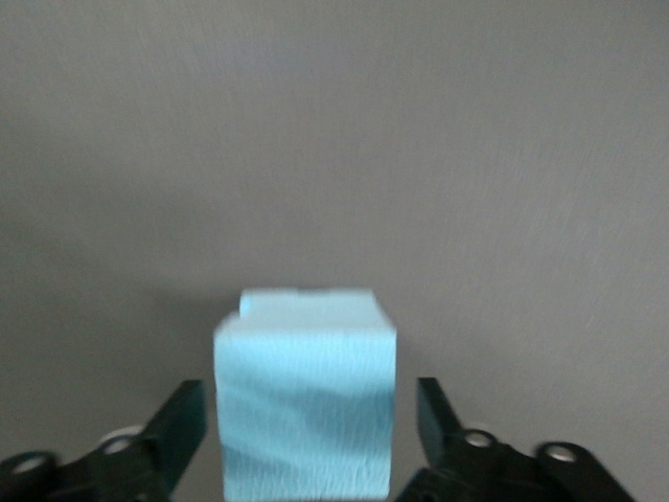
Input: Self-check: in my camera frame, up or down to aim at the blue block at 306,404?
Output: Up.
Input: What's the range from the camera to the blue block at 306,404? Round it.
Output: 14 centimeters.
